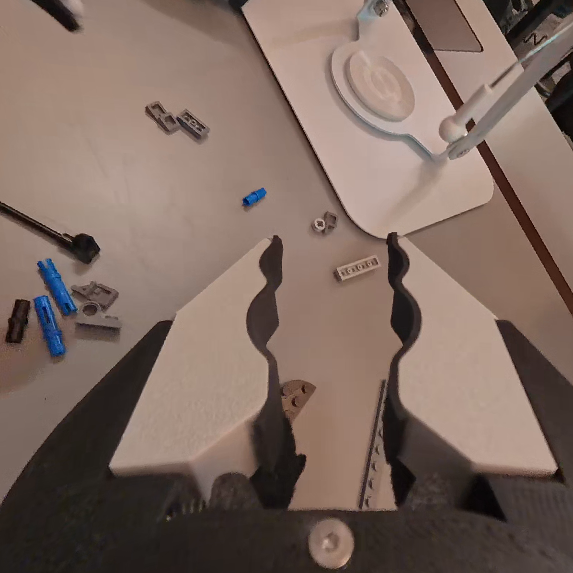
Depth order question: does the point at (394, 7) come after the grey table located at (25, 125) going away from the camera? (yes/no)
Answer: Yes
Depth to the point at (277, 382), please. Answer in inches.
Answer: 3.1 inches
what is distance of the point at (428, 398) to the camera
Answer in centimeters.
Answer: 7.1 centimeters
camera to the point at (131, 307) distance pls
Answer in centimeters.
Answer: 18.0 centimeters
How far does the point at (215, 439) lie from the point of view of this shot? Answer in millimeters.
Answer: 68 millimeters
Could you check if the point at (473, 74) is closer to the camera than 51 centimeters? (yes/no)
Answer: Yes
